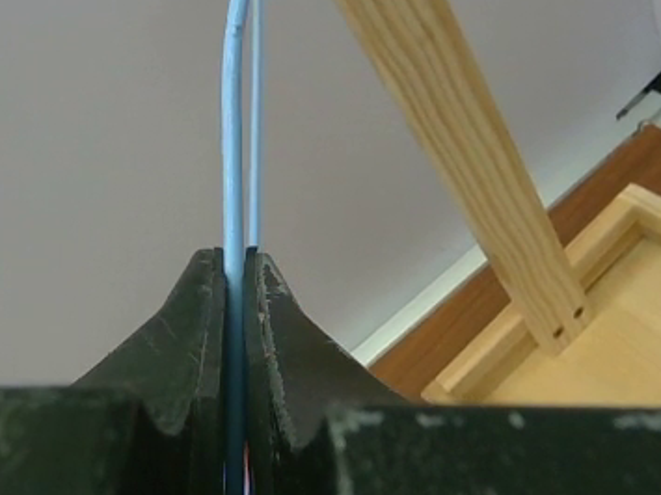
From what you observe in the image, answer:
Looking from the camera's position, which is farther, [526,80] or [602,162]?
[602,162]

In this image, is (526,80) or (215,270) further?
(526,80)

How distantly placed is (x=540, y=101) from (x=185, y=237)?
0.343 m

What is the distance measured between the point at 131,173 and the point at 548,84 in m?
0.382

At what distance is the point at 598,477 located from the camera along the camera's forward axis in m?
0.034

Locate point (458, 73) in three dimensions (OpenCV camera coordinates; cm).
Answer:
(7.0, -9.6, 40.4)

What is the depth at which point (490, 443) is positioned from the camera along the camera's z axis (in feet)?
0.113

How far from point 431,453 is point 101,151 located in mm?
486

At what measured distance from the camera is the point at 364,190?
62.7 cm

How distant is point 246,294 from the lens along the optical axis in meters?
0.120

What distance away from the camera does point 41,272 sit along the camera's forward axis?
0.516m

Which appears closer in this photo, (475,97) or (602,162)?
(475,97)

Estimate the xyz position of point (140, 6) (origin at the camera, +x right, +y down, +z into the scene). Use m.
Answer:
(-0.121, -0.153, 0.445)

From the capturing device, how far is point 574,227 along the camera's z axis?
67.8cm

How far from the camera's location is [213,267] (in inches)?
5.21

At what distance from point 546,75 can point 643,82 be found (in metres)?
0.133

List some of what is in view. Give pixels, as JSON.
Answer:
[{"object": "blue wire", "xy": [237, 2]}]

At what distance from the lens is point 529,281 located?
0.544m
